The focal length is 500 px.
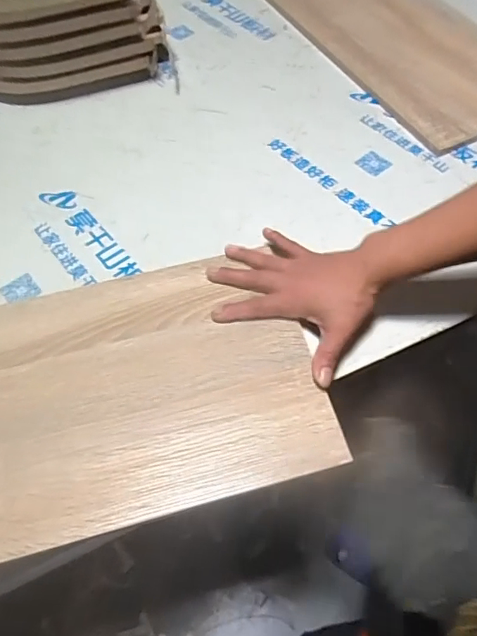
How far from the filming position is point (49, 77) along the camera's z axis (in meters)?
0.65

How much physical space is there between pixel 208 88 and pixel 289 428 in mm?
508

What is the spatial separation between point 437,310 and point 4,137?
0.58 meters

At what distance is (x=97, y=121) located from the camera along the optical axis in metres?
0.66

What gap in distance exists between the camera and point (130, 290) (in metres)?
0.50

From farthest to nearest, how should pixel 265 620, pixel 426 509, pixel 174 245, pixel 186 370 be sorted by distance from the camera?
pixel 265 620 > pixel 174 245 > pixel 186 370 > pixel 426 509

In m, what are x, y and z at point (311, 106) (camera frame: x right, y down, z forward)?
(0.101, -0.293, 0.670)

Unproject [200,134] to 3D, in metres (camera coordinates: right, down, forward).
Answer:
(-0.050, -0.242, 0.639)

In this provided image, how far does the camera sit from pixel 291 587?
110.0 cm

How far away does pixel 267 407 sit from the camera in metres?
0.44

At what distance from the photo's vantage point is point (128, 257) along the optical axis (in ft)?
1.77

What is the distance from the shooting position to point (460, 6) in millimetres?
779

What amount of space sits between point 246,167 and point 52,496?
41.7 centimetres

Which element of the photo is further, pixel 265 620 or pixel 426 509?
pixel 265 620

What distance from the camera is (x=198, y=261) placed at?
52.0cm

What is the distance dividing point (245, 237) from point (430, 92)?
1.147 ft

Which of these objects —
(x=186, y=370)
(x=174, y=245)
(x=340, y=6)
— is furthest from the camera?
(x=340, y=6)

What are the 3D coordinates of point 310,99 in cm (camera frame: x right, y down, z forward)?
(10.0, -30.6, 67.8)

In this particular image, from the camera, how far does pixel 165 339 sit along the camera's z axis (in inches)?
18.61

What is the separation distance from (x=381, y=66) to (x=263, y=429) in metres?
0.55

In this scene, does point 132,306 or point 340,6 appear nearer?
point 132,306

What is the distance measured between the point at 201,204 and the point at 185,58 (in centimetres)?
30.3

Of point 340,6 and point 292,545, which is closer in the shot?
point 340,6
